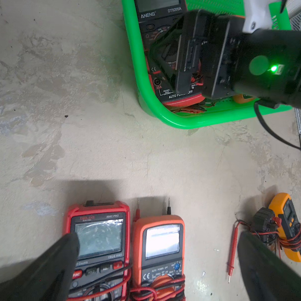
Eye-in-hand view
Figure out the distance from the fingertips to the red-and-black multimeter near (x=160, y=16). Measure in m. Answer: 0.253 m
